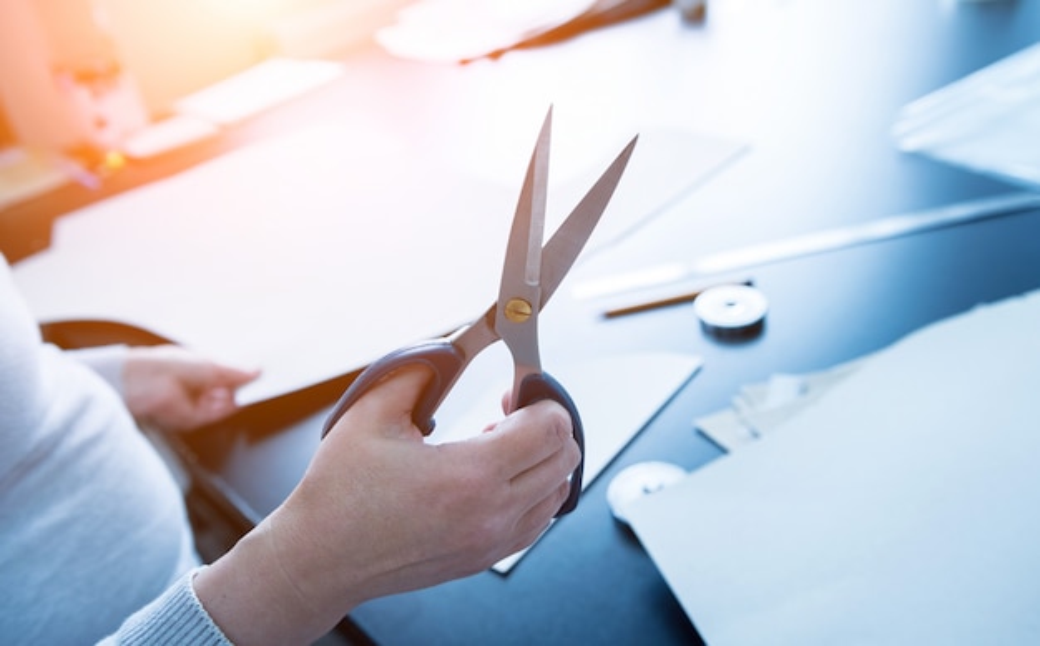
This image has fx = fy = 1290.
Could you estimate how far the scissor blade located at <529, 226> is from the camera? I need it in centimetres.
67.4
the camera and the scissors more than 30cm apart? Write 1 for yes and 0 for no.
1
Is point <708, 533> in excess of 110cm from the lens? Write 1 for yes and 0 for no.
0
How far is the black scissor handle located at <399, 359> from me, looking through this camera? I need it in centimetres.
64.7
